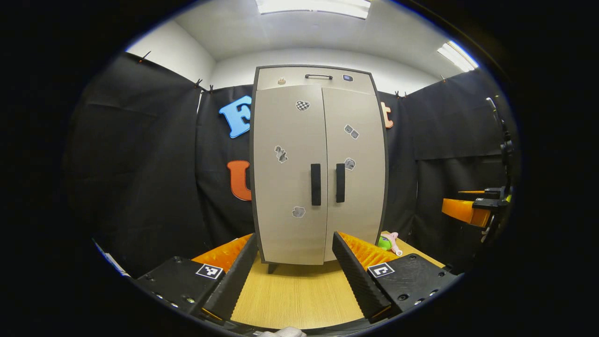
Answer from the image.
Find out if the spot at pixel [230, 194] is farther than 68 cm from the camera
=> yes
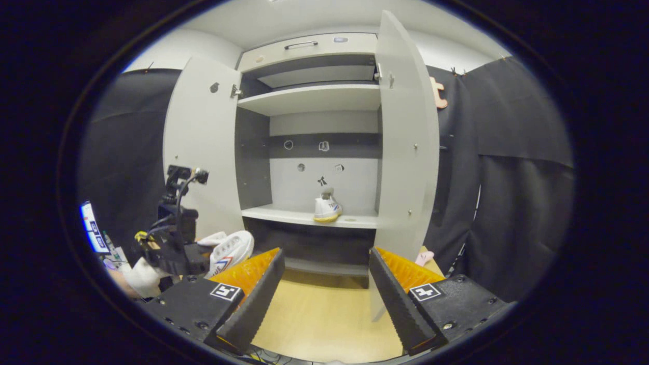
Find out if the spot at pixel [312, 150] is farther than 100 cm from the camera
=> no
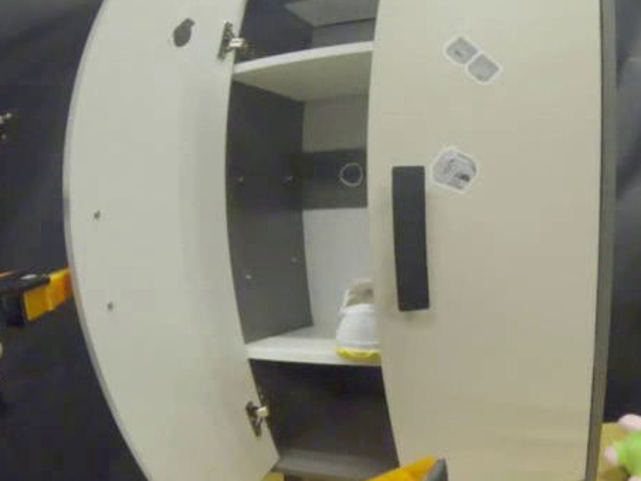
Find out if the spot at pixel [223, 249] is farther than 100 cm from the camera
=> no
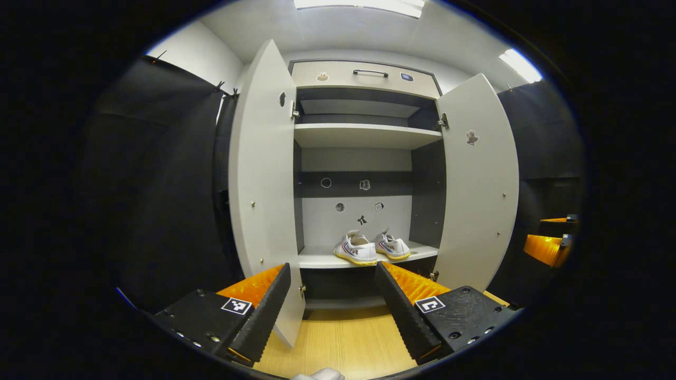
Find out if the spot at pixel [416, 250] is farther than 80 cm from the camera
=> no
